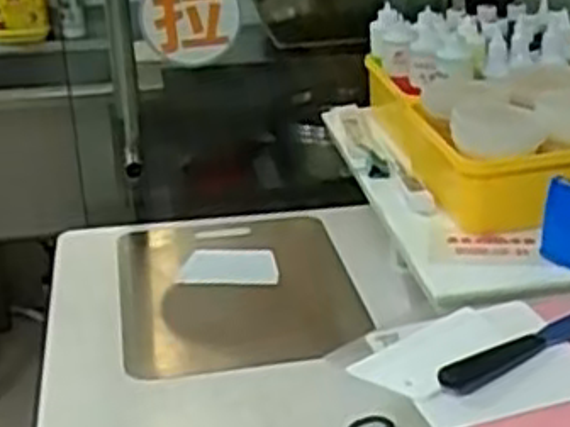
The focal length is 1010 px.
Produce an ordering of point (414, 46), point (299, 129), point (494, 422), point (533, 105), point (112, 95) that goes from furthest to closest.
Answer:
1. point (299, 129)
2. point (112, 95)
3. point (414, 46)
4. point (533, 105)
5. point (494, 422)

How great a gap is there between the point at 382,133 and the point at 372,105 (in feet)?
0.15

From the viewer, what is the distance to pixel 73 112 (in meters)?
2.40

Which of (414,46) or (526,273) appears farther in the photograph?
(414,46)

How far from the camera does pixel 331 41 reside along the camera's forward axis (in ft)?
8.67

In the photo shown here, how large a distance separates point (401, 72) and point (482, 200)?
36.1 cm

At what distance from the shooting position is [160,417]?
1044 millimetres

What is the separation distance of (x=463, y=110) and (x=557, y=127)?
0.346 feet

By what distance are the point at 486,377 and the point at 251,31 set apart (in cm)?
185.6

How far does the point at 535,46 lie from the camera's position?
53.09 inches

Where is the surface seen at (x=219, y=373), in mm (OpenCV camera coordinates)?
(-73, 180, 1147)

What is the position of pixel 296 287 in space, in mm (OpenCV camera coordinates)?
(14, 95, 1307)

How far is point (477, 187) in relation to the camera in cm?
109.0

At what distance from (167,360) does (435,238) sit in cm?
34.3

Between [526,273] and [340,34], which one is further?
[340,34]

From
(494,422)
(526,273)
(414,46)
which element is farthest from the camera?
(414,46)

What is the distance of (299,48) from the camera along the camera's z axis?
2572 mm

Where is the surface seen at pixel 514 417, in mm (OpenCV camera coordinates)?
(183, 163, 803)

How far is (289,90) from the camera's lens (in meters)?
2.61

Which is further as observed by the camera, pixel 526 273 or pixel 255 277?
pixel 255 277

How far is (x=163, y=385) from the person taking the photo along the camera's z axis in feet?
3.66

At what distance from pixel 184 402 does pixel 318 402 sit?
0.14 metres

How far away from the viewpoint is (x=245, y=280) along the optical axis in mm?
1339
